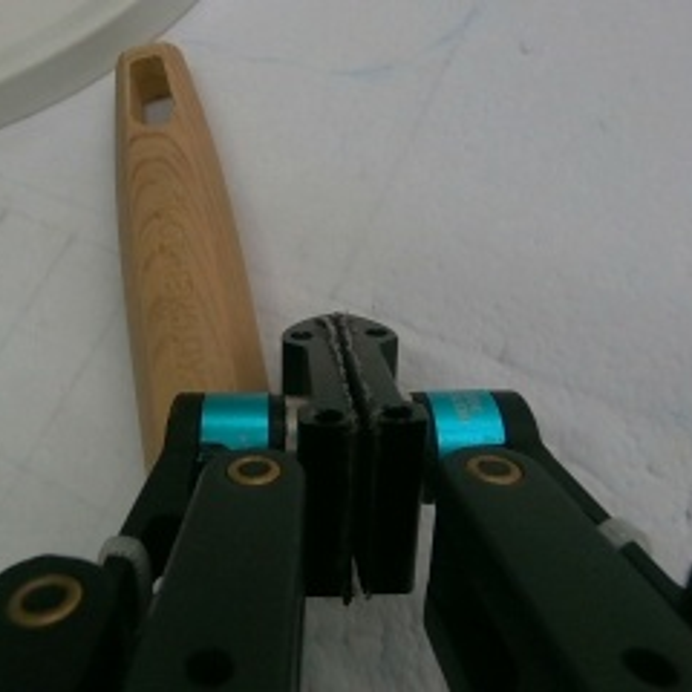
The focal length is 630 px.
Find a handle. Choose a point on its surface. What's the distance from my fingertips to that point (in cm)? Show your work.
Where the fingertips would meet: pixel (316, 382), depth ≈ 11.2 cm
Handle: pixel (194, 333), depth ≈ 9.9 cm
Ahead = object depth − fingertip depth = 9.9 − 11.2 = -1.3 cm
Right of the fingertips ≈ -2.0 cm
Down from the fingertips ≈ -0.8 cm
Total distance = √(ahead² + right² + down²) = √((-1.3)² + (-2.0)² + (-0.8)²) = 2.5 cm
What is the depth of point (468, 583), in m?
0.064
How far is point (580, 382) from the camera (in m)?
0.111
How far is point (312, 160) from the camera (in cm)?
13.8
